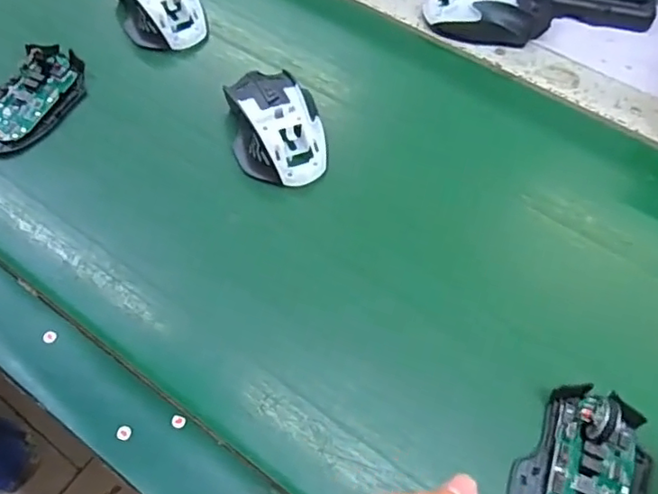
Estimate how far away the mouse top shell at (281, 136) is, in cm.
47.3
